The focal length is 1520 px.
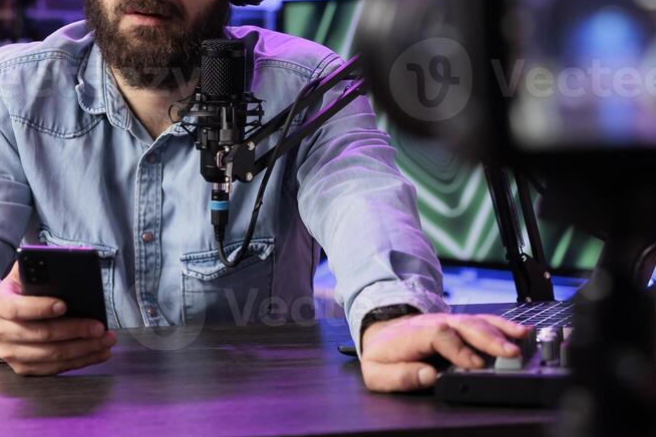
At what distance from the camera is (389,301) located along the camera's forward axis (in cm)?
148

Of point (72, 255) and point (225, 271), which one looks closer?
point (72, 255)

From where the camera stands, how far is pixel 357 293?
5.04ft

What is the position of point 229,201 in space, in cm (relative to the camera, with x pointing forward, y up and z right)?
(166, 2, -11)

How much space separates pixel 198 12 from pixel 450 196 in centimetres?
177

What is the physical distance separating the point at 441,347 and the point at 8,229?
61cm

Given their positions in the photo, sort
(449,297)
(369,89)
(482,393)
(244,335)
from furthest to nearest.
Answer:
(449,297), (244,335), (482,393), (369,89)

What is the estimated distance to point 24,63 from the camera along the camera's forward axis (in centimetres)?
180

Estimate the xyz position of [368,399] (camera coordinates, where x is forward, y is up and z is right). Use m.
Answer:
(1.34, -0.16, 0.03)

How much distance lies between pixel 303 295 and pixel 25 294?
549 millimetres

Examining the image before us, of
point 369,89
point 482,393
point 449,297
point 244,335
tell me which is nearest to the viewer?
point 369,89

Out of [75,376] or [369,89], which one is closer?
[369,89]

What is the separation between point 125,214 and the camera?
1.76m

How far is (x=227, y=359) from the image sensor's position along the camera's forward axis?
151 centimetres

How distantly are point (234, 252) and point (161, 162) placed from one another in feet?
0.45

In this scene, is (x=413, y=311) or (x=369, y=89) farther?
(x=413, y=311)

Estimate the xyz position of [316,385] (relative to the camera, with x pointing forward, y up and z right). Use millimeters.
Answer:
(1401, -152, -11)

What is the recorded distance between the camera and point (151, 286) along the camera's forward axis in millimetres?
1758

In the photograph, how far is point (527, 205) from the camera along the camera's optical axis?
1.53 m

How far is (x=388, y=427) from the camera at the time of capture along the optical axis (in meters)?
1.23

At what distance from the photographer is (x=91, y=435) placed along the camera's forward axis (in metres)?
1.19

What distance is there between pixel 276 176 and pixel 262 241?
77 millimetres

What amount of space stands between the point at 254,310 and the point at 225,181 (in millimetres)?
320
